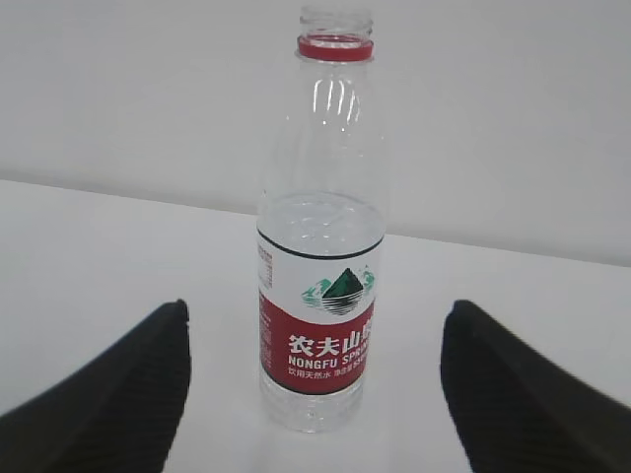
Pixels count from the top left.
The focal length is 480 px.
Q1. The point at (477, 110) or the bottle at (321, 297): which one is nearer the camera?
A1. The bottle at (321, 297).

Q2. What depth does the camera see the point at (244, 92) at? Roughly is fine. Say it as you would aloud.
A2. Eighteen inches.

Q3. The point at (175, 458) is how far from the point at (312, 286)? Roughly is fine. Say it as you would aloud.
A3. Five inches.

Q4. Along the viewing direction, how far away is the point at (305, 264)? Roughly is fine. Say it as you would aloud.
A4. Nine inches.

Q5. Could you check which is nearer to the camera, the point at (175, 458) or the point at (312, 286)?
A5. The point at (312, 286).

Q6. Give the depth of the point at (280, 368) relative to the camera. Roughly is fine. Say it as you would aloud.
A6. Ten inches.

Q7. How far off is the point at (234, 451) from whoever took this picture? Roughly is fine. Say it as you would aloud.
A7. Eleven inches.

